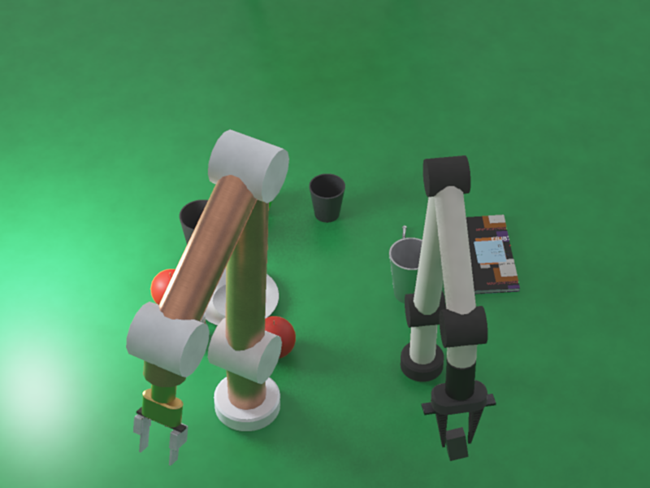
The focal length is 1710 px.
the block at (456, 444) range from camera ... 9.7 ft
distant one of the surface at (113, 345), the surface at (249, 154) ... The surface at (113, 345)
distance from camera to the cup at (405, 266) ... 11.2 ft
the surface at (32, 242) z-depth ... 11.6 ft
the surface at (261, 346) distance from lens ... 10.0 ft
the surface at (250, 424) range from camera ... 10.4 ft
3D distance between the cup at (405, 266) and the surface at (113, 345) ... 2.0 ft
